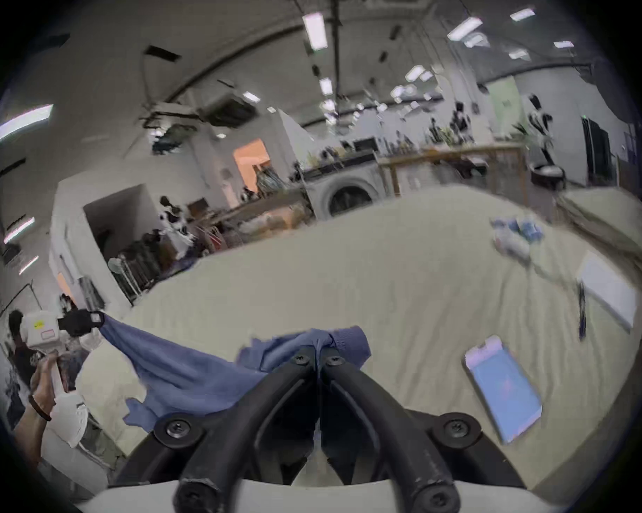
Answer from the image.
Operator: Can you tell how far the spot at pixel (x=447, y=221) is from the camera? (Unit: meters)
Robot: Close to 0.597 meters.
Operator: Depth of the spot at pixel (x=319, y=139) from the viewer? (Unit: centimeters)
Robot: 739.7 centimeters, roughly.
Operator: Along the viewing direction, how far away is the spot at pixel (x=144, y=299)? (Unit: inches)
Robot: About 34.4 inches from the camera.
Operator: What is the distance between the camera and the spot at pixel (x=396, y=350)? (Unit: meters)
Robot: Approximately 0.289 meters.
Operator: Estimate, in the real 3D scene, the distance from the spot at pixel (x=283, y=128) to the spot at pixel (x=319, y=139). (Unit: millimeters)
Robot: Close to 2463 millimeters.
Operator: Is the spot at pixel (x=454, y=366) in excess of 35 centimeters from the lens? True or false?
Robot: false
